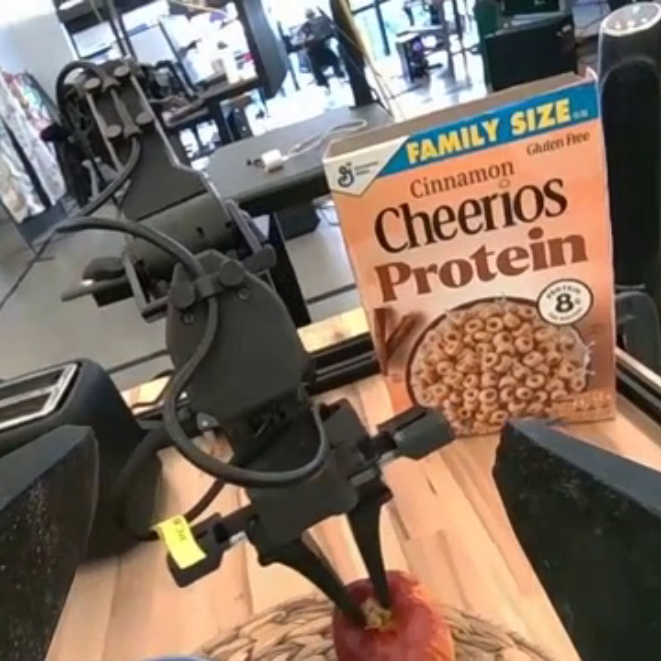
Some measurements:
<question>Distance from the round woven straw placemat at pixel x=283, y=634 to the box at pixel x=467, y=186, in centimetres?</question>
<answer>From the box at pixel x=467, y=186 to the round woven straw placemat at pixel x=283, y=634 it is 37.8cm.</answer>
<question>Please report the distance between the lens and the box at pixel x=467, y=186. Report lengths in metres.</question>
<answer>The depth of the box at pixel x=467, y=186 is 0.464m.</answer>
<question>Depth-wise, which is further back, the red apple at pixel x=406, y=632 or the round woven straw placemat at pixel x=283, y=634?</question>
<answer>Looking at the red apple at pixel x=406, y=632 and the round woven straw placemat at pixel x=283, y=634, the one further back is the round woven straw placemat.</answer>
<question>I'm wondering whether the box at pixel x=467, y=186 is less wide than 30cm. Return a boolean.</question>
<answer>true</answer>
